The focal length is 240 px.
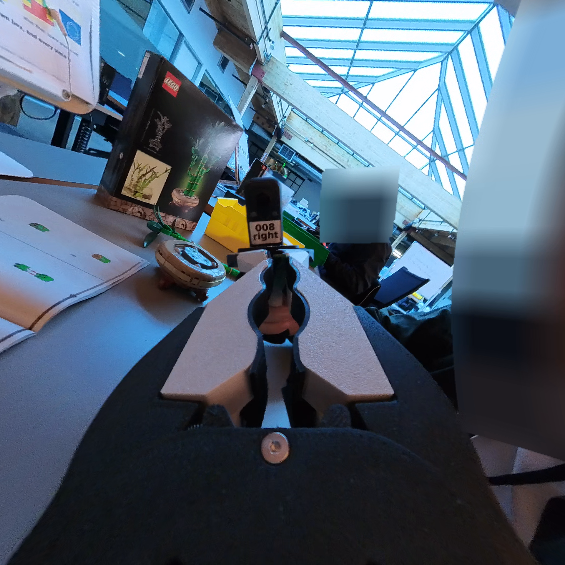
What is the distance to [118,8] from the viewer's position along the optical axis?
3725 millimetres

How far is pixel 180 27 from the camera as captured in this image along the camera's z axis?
456.5 cm

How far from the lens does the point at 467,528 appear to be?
0.040m

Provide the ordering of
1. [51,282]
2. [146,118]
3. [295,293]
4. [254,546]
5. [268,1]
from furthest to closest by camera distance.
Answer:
[268,1], [146,118], [51,282], [295,293], [254,546]

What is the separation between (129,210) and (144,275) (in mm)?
207

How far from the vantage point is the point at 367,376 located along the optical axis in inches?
2.70

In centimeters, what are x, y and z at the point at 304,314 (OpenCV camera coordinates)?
(0.9, 1.3, 9.7)

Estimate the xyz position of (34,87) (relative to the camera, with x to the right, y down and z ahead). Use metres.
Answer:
(-0.309, -0.243, 0.296)

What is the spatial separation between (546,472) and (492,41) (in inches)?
266.85

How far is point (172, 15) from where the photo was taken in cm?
432.5

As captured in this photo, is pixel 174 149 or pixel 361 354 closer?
pixel 361 354

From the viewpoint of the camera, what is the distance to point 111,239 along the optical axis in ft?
1.190

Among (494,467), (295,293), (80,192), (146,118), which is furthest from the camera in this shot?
(80,192)

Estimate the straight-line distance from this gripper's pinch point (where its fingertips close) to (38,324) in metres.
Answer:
0.204

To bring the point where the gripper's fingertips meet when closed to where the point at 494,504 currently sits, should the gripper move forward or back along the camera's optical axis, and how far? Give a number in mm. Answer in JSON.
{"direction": "back", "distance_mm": 107}

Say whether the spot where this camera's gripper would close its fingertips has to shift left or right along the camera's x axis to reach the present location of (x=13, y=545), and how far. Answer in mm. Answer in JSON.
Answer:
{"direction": "left", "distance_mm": 123}

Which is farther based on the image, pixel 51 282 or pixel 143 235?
pixel 143 235

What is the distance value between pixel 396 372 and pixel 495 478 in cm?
30.3

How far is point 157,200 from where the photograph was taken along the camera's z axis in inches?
19.10

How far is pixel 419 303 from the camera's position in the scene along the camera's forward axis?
14.113ft

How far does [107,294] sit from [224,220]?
15.45 inches

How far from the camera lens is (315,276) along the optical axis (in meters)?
0.115

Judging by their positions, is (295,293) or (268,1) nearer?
(295,293)

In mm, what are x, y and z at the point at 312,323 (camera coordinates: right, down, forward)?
(11, 15, 87)

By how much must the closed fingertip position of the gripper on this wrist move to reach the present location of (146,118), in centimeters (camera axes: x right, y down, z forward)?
(-22.5, -25.8, 24.1)

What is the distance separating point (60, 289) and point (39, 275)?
24 mm
